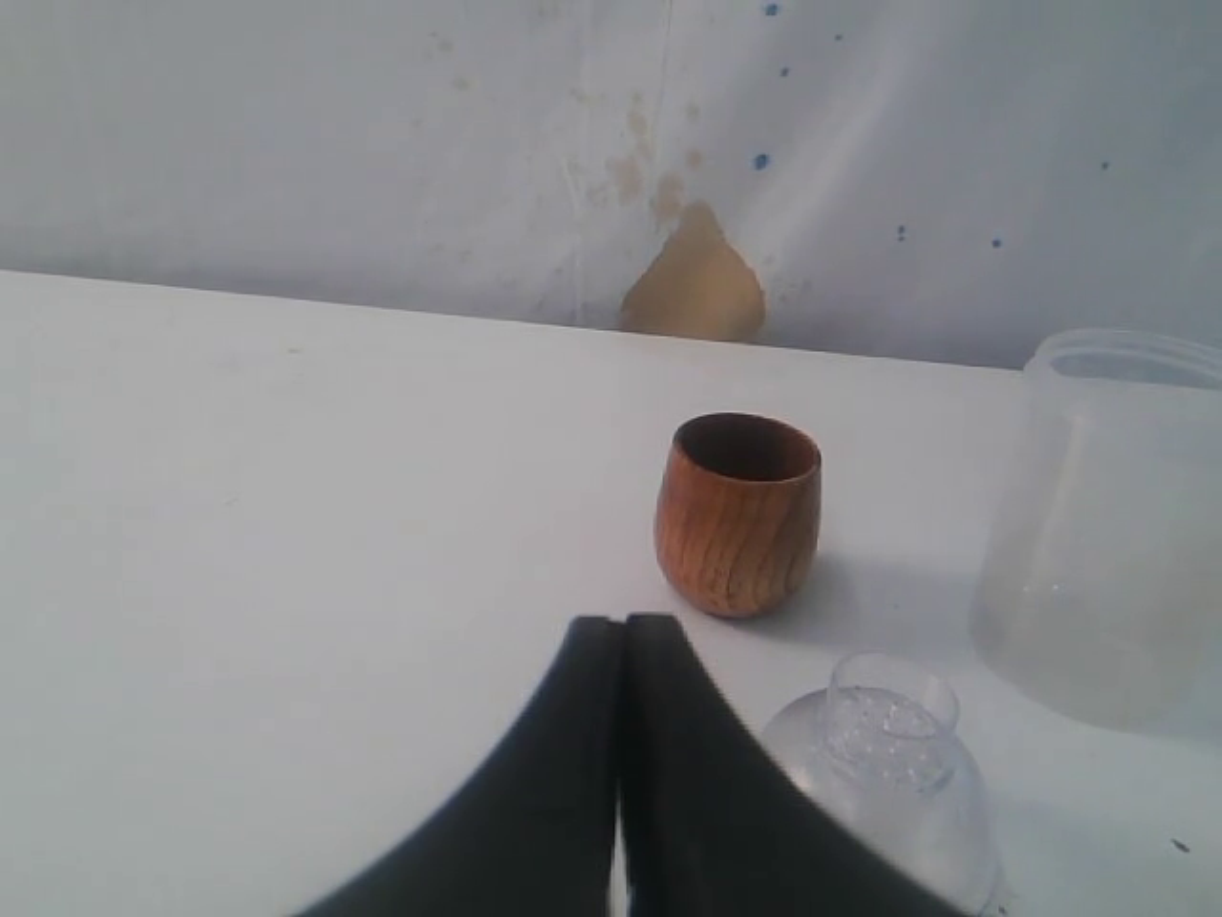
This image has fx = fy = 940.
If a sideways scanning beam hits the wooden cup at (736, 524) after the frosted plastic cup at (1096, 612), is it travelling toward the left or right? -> left
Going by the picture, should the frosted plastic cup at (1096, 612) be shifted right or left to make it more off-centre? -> right
